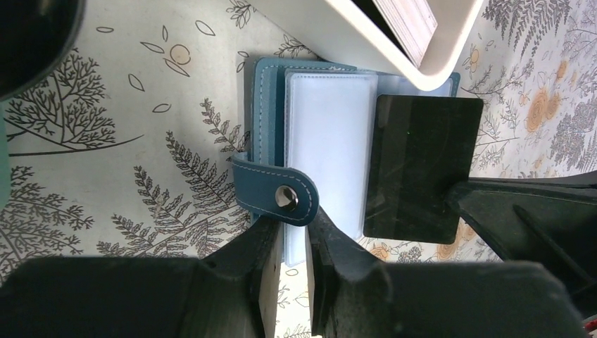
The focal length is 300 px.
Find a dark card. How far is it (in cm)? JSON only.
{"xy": [426, 128], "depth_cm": 16.0}
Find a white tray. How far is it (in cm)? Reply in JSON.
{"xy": [328, 24], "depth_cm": 9.5}
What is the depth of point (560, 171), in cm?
41.8
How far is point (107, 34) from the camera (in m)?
0.100
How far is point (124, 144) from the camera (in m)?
0.112
